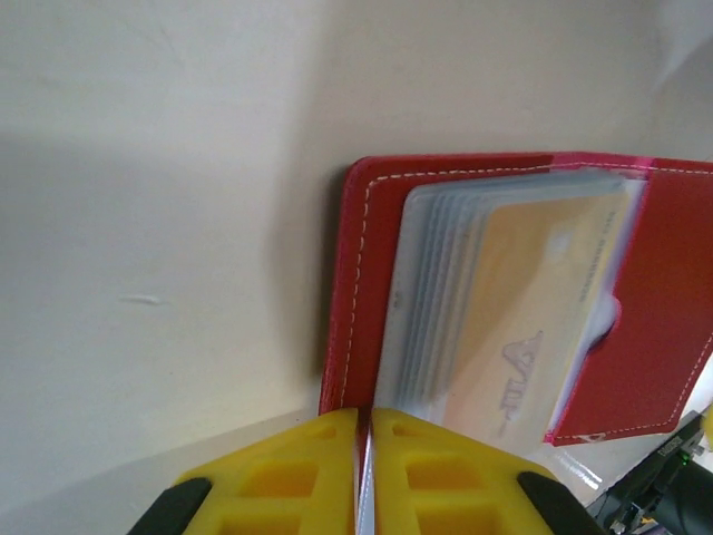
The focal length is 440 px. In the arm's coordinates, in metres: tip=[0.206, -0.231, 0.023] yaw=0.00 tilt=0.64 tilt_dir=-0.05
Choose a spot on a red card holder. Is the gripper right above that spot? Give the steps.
Red card holder: at (635, 383)
Where the gripper would land: (343, 408)
Offset right in the picture: about 0.117 m
Offset up in the picture: about -0.042 m (measured parallel to the ground, though from here the point appears above the landing spot)
Picture right, in the arm's axes = (cos(yaw), sin(yaw)) = (cos(0.00), sin(0.00)) = (1.000, 0.000)
Picture up, in the arm's axes = (-sin(yaw), cos(yaw)) = (0.000, 1.000)
Move = offset right * picture right + offset up * picture up = 0.117 * (1.000, 0.000) + (-0.042) * (0.000, 1.000) = (0.117, -0.042) m
Goal = tip + move = (0.206, -0.231) + (0.117, -0.042) = (0.323, -0.273) m
Length of the move = sqrt(0.117^2 + (-0.042)^2) = 0.124 m
Lined up (within 0.02 m)? 0.124 >= 0.02, so no
